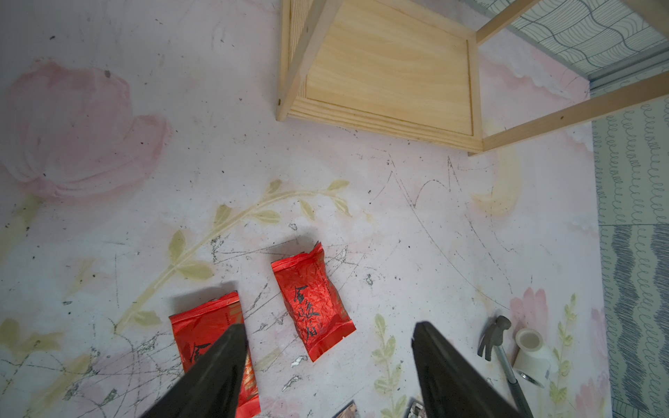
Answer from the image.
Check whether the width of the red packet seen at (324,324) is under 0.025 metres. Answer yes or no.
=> no
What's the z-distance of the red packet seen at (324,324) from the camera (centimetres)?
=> 22.9 centimetres
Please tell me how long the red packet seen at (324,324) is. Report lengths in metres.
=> 0.093 metres
